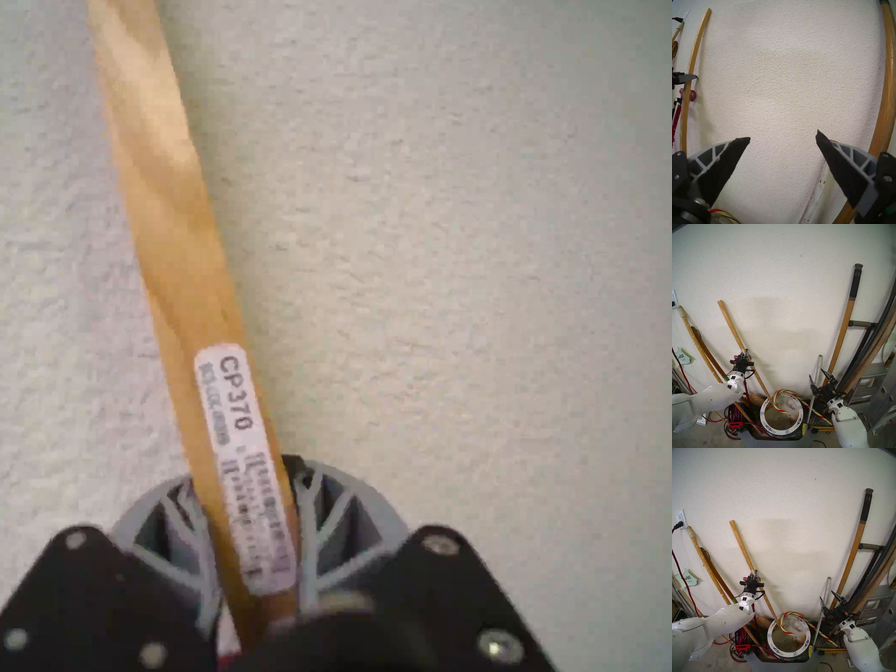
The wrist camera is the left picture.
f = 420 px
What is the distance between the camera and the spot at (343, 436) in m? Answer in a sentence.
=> The estimated depth of the spot at (343, 436) from the camera is 0.133 m.
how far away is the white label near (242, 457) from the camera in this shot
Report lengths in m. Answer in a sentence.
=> In this image, the depth of the white label near (242, 457) is roughly 0.075 m.
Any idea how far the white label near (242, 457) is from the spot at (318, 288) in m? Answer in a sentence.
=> The real-world distance between the white label near (242, 457) and the spot at (318, 288) is approximately 0.074 m.
